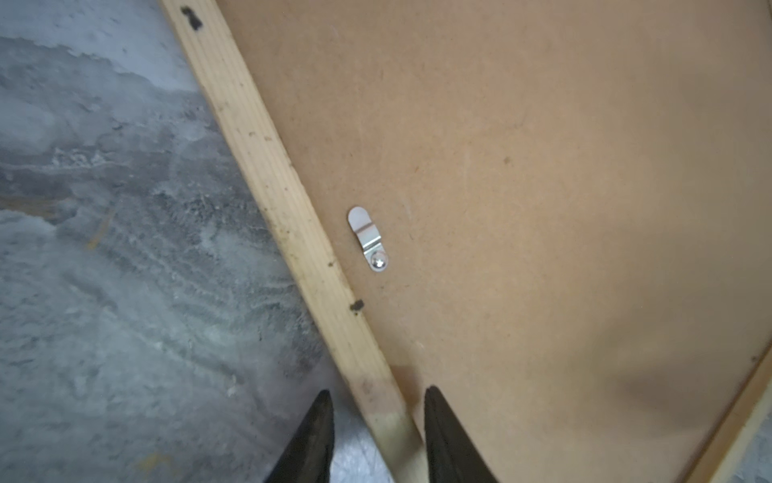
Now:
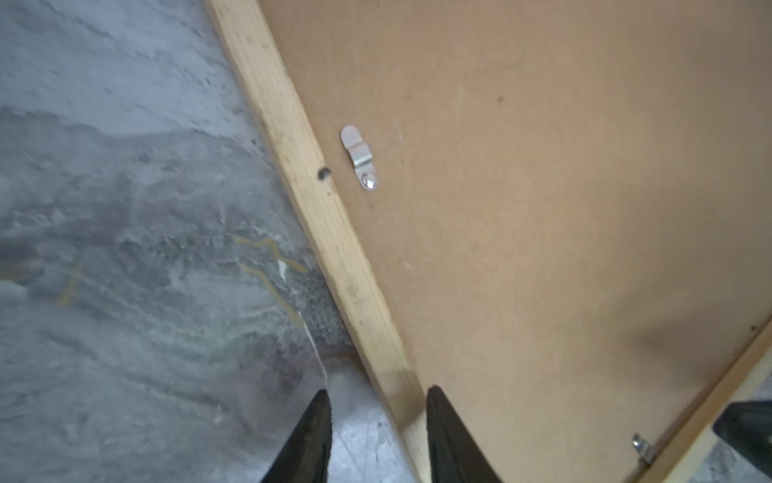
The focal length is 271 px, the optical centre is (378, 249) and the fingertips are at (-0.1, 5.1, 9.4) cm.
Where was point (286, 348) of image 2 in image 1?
[308, 325]
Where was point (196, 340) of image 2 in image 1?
[219, 304]
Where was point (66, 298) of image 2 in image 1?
[94, 243]
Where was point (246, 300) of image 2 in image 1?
[274, 270]
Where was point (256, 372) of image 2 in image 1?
[275, 346]
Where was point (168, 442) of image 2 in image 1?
[178, 409]
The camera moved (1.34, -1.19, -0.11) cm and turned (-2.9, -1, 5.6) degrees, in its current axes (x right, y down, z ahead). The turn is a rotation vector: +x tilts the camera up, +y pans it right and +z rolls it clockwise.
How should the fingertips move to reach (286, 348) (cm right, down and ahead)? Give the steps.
Same point in image 1: (308, 325)
Lens distortion: small
With the camera's turn undone = (308, 325) rotated by (2.9, 1, -5.6) degrees = (321, 316)
Shift in x = 321 − 286 = 35 px
Pixels from centre = 321 − 378 = -57 px
Depth = (focal length × move right − pixels from centre × move ahead) ÷ shift = (271 × 1.34 − (-57) × (-0.11)) ÷ 35 = (363.14 − 6.27) ÷ 35 = 356.87 ÷ 35 = 10.2 cm
Right of the camera ≈ -3.4 cm
Down from the camera ≈ 3.5 cm
Offset = (right, down, depth) − fingertips = (-3.4, 3.5, 10.2) − (-0.1, 5.1, 9.4) = (-3.3, -1.6, 0.8) cm
Between the fingers? maybe
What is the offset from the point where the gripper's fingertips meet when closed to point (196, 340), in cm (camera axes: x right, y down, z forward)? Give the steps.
Same point in image 1: (219, 304)
Lens distortion: small
With the camera's turn undone = (219, 304) rotated by (2.9, 1, -5.6) degrees = (232, 304)
Shift in x = 232 − 196 = 36 px
Pixels from centre = 232 − 378 = -146 px
Depth = (focal length × move right − pixels from centre × move ahead) ÷ shift = (271 × 1.34 − (-146) × (-0.11)) ÷ 36 = (363.14 − 16.06) ÷ 36 = 347.08 ÷ 36 = 9.6 cm
Right of the camera ≈ -6.5 cm
Down from the camera ≈ 3.0 cm
Offset = (right, down, depth) − fingertips = (-6.5, 3.0, 9.6) − (-0.1, 5.1, 9.4) = (-6.4, -2.1, 0.2) cm
Between the fingers? no
